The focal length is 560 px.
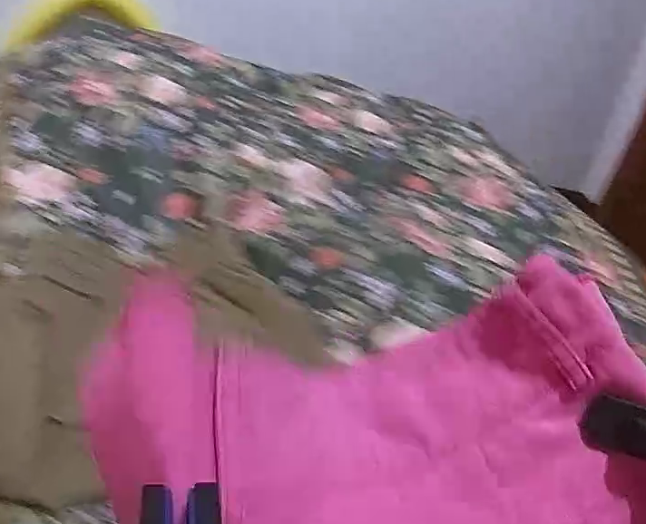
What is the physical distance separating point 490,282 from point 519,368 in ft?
0.78

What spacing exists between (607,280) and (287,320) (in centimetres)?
40.2

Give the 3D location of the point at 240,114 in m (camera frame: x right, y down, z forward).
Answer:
(-0.082, -0.161, 0.589)

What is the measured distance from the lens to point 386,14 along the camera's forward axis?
5.083ft

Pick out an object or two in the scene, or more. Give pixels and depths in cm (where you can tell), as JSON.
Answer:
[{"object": "pink pants", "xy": [406, 467]}, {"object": "flowered bed", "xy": [269, 177], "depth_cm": 54.1}]

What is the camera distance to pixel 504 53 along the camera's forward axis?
180.4cm

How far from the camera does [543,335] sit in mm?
205

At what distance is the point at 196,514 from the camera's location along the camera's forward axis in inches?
3.94

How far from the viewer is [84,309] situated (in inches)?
14.71

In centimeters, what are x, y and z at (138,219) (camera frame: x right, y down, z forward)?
(-16.3, -4.1, 48.3)

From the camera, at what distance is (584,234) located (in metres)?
0.62

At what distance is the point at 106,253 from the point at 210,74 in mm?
304

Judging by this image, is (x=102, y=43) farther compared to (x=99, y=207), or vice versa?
(x=102, y=43)

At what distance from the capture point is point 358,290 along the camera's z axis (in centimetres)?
39.8

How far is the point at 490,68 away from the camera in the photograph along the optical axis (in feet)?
6.00

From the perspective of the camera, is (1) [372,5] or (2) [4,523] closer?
(2) [4,523]

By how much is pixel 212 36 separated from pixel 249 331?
48.29 inches

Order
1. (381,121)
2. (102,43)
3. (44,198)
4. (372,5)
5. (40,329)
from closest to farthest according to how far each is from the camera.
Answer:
(40,329), (44,198), (102,43), (381,121), (372,5)
